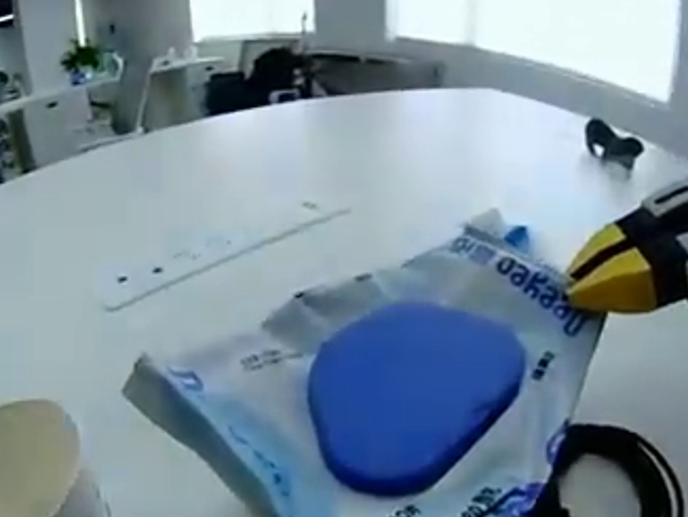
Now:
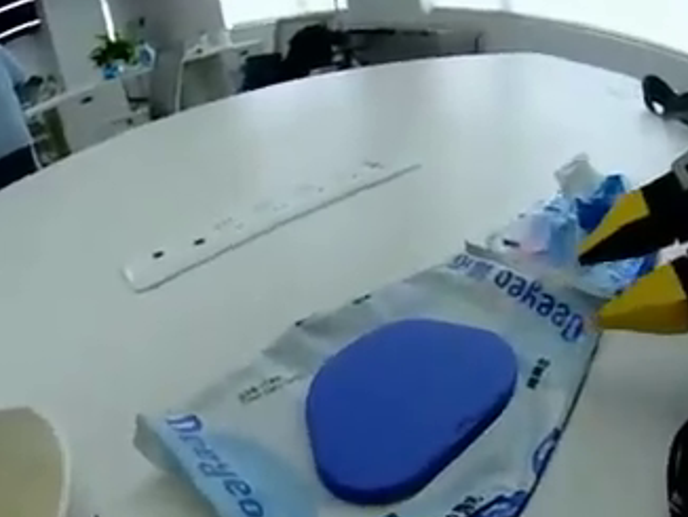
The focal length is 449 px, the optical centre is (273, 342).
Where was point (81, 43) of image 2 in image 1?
[52, 45]
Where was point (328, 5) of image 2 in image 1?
[295, 27]
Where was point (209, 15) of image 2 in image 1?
[179, 28]
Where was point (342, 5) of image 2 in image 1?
[309, 28]
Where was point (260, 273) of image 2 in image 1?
[218, 297]
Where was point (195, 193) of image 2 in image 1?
[161, 218]
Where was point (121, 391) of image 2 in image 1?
[101, 391]
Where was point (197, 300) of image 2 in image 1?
[164, 318]
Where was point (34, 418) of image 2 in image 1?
[62, 404]
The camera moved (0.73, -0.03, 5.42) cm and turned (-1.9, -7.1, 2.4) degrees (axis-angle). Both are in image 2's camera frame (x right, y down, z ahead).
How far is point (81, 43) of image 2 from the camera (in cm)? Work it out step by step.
Same point in image 1: (52, 45)
Lens distortion: too large to triangulate
Estimated depth ≈ 415.4 cm
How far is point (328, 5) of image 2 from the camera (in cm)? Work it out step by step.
Same point in image 1: (295, 27)
Lens distortion: too large to triangulate
Estimated depth ≈ 263.9 cm
